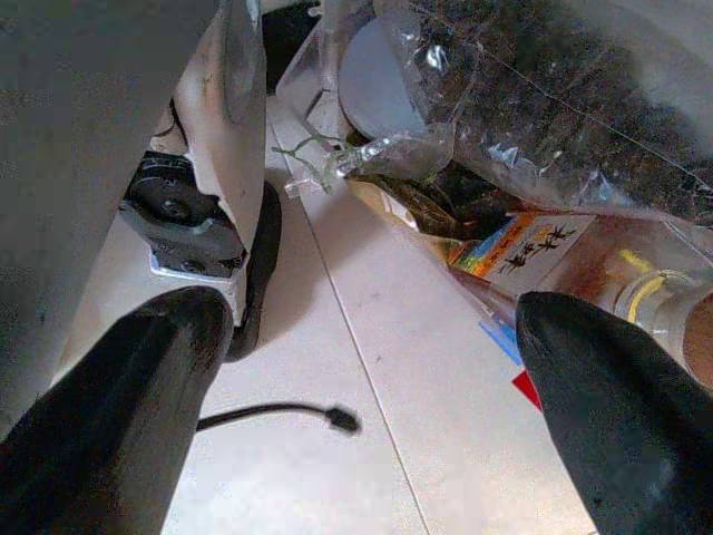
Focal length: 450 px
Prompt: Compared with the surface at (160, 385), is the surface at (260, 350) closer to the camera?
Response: No.

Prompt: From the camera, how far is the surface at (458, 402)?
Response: 54.6 centimeters.

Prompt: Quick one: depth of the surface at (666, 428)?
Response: 6.1 centimeters.

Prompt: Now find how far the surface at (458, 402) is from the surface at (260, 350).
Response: 24.9 centimeters.

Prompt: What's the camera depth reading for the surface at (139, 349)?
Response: 7.0 centimeters.

